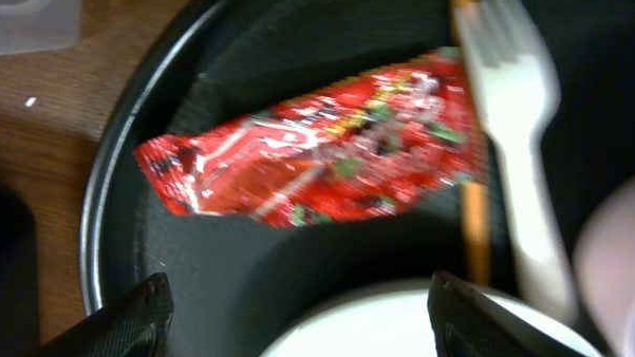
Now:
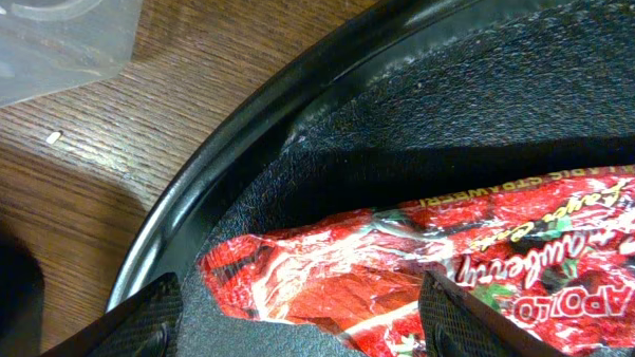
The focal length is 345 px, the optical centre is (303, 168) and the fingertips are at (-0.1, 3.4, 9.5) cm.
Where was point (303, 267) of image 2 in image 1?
[218, 167]
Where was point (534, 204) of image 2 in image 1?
[357, 95]
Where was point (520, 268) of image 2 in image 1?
[363, 144]
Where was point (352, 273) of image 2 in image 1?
[253, 167]
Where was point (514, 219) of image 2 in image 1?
[347, 107]
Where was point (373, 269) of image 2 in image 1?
[267, 162]
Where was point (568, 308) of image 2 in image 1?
[400, 169]
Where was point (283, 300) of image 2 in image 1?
[210, 195]
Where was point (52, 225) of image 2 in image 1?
[36, 174]
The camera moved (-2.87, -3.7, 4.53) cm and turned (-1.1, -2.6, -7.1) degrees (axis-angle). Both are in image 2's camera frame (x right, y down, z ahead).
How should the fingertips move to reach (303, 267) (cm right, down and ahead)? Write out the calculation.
Match in image 1: (218, 167)
Lens distortion: small
Corrected for the turn = (218, 167) rotated by (1.1, 2.6, 7.1) degrees = (236, 151)
Disparity in y = 151 - 267 = -116 px
Pixels from centre = 151 - 168 = -17 px
Depth = (focal length * move down - pixels from centre * move ahead) / disparity = (345 * (-3.7) - (-17) * 4.53) / (-116) = (-1276.5 - (-77.01)) / (-116) = -1199.49 / (-116) = 10.3 cm
Right of the camera = (x - centre x) * depth / focal length = (303 - 303) * 10.3 / 345 = 0.0 cm
Down from the camera = (y - centre y) * depth / focal length = (267 - 168) * 10.3 / 345 = 3.0 cm
From the fingertips = (right, down, depth) - fingertips = (0.0, 3.0, 10.3) - (-0.1, 3.4, 9.5) = (0.1, -0.4, 0.8) cm
Would the fingertips close on that exact spot? maybe
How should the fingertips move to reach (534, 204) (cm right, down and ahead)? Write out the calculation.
Match in image 1: (357, 95)
Lens distortion: small
Corrected for the turn = (357, 95) rotated by (1.1, 2.6, 7.1) degrees = (383, 96)
Disparity in x = 383 - 534 = -151 px
Pixels from centre = 383 - 303 = 80 px
Depth = (focal length * move right - pixels from centre * move ahead) / disparity = (345 * (-2.87) - 80 * 4.53) / (-151) = (-990.15 - 362.4) / (-151) = -1352.55 / (-151) = 9.0 cm
Right of the camera = (x - centre x) * depth / focal length = (534 - 303) * 9.0 / 345 = 6.0 cm
Down from the camera = (y - centre y) * depth / focal length = (204 - 168) * 9.0 / 345 = 0.9 cm
From the fingertips = (right, down, depth) - fingertips = (6.0, 0.9, 9.0) - (-0.1, 3.4, 9.5) = (6.1, -2.5, -0.5) cm
Would the fingertips close on that exact spot? no
